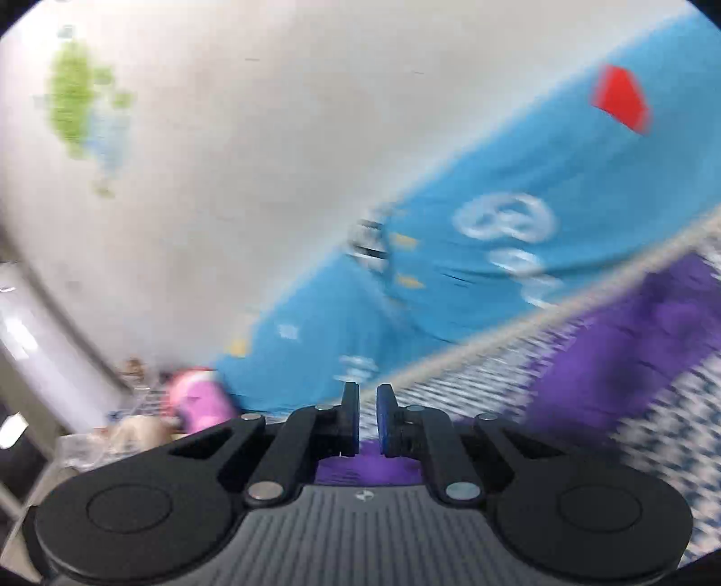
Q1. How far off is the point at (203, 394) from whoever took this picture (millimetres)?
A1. 638

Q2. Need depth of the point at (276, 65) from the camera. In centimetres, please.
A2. 34.7

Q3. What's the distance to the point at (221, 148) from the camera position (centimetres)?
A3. 45.5

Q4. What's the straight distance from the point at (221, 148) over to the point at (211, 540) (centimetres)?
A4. 55.0

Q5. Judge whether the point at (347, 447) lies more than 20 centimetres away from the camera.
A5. No

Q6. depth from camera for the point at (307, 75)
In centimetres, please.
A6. 34.8

